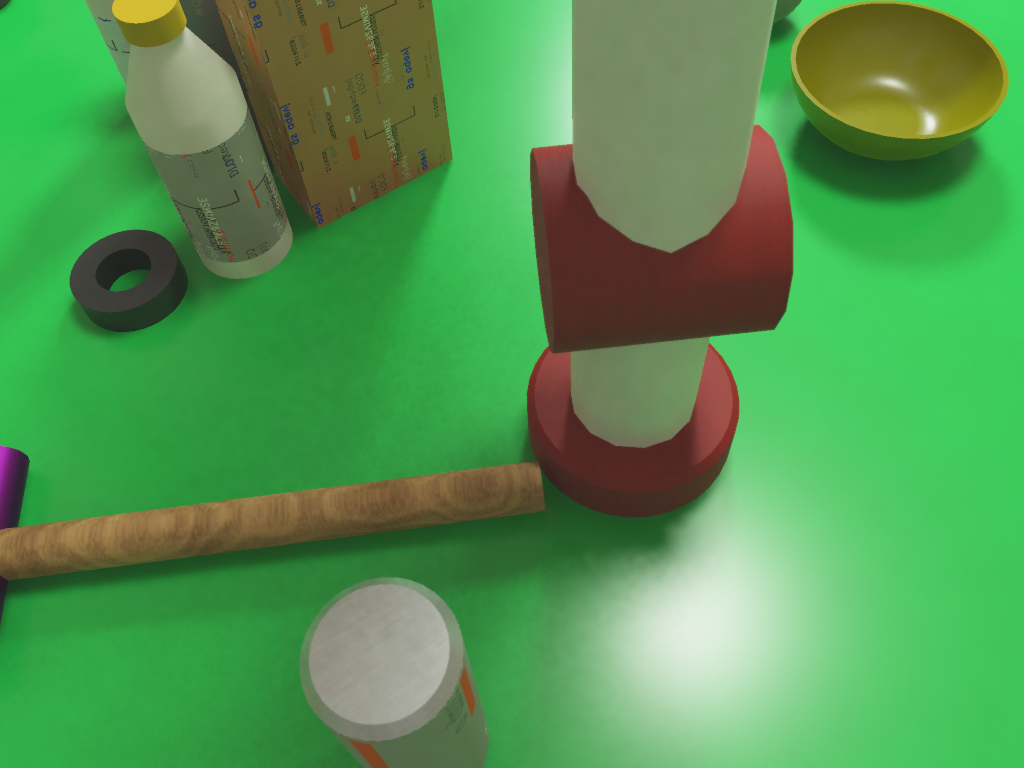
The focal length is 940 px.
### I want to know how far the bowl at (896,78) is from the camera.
Approximately 24.3 inches

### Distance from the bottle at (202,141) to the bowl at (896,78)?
Approximately 17.4 inches

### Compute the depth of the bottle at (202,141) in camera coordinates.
Approximately 18.6 inches

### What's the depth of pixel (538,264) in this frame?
Approximately 15.6 inches

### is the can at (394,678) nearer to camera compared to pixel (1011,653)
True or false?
True

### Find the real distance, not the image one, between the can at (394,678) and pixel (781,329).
Approximately 12.6 inches

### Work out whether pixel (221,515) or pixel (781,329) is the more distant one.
Pixel (781,329)

